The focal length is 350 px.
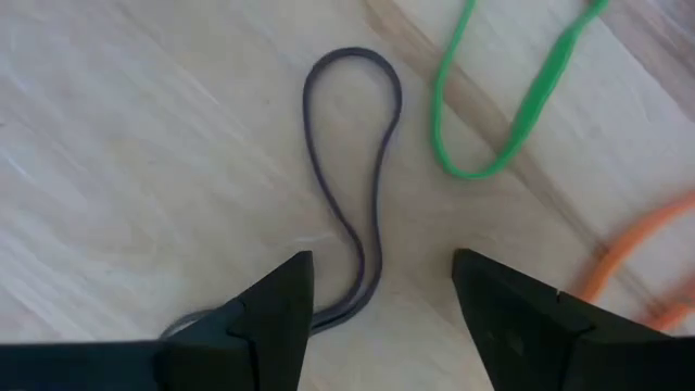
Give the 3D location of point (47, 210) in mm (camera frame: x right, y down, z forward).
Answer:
(-84, 3, 97)

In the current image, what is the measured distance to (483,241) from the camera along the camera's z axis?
3.89 inches

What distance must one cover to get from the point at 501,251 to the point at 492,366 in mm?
31

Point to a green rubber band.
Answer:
(510,99)

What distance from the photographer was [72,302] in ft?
0.329

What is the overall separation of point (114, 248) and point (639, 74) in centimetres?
15.1

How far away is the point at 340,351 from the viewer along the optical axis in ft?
0.337

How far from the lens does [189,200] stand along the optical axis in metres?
0.097

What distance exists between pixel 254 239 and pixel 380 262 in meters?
0.036

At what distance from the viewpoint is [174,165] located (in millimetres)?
95

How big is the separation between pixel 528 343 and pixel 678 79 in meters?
0.083

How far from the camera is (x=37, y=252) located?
0.323 feet

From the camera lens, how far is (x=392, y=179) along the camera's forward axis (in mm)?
96

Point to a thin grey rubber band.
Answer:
[353,185]

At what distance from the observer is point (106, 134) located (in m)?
0.094

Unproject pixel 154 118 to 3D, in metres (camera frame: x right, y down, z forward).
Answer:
(-0.052, -0.022, 0.094)
